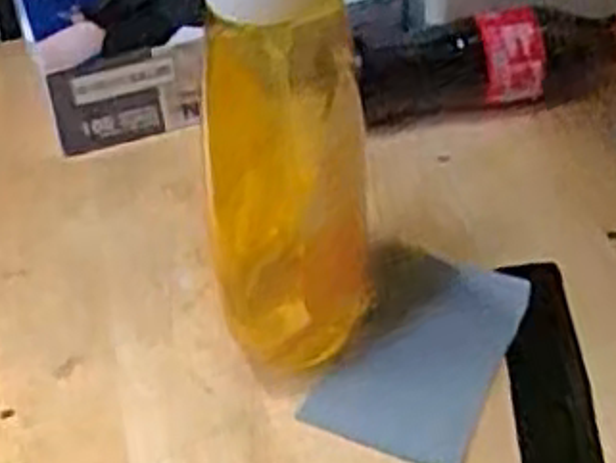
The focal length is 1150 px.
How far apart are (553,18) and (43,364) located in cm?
34.8

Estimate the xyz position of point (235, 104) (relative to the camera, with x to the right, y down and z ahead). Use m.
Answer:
(-0.031, -0.053, 0.480)

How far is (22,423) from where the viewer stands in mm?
528

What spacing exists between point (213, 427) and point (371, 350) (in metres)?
0.09

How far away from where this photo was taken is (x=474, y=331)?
549 millimetres

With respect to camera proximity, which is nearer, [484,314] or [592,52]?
[484,314]

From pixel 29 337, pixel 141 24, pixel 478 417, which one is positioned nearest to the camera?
pixel 478 417

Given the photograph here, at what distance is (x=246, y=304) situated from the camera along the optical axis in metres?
0.51

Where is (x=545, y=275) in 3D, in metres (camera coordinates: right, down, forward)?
(0.120, 0.022, 0.584)

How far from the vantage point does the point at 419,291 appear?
1.905 feet

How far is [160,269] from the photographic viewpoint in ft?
1.95

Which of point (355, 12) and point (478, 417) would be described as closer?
point (478, 417)

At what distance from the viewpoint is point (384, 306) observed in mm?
574

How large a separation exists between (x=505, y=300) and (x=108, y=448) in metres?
0.20

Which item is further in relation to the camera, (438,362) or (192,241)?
(192,241)

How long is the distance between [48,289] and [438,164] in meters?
0.22

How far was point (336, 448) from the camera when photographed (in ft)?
1.68

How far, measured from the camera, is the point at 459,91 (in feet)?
2.16

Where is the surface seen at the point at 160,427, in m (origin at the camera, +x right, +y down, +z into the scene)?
(-0.068, 0.089, 0.522)

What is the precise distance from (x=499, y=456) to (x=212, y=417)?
129 millimetres

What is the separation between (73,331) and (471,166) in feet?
0.77

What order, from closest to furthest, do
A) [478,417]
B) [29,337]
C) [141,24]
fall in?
[478,417] < [29,337] < [141,24]

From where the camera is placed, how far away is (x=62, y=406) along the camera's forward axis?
1.756 ft
